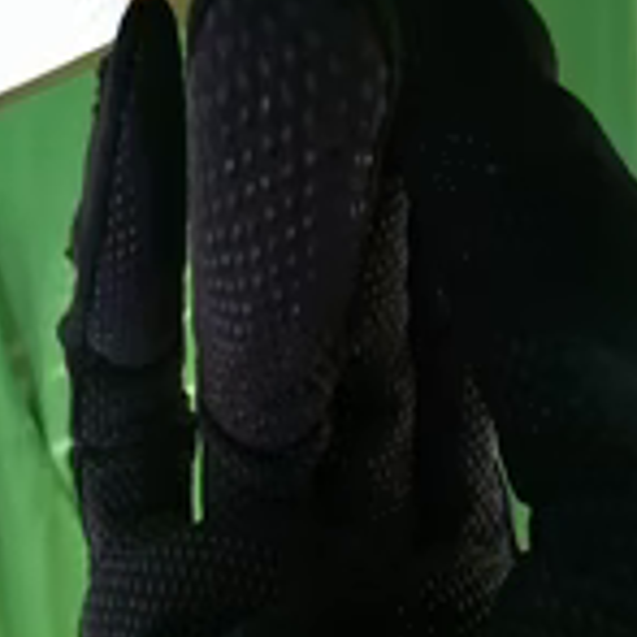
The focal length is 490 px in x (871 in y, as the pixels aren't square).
Find the depth of the spot at pixel (41, 283).
a) 2219 mm b) 1163 mm
Answer: b) 1163 mm
What distance separates the spot at pixel (10, 153) from the camera?
a) 1113 mm b) 563 mm c) 2204 mm d) 4361 mm
Answer: a) 1113 mm
Need depth of the spot at pixel (19, 110) from the camera.
a) 1104 mm b) 1835 mm c) 664 mm d) 3050 mm
Answer: a) 1104 mm
How far from the camera would you say the spot at pixel (41, 569) is?
a) 806 mm b) 1939 mm c) 1250 mm
Answer: c) 1250 mm
Please report the distance between the lens and the spot at pixel (574, 2).
a) 676 mm b) 1197 mm
Answer: b) 1197 mm
Between the spot at pixel (28, 431) and the spot at pixel (19, 110), how far is it?
a) 117 mm b) 60 mm c) 448 mm d) 229 mm
Answer: c) 448 mm
What's the length of the vector from the spot at pixel (41, 283) to the spot at pixel (2, 171)?
a) 274 mm b) 425 mm c) 177 mm d) 659 mm
Answer: c) 177 mm
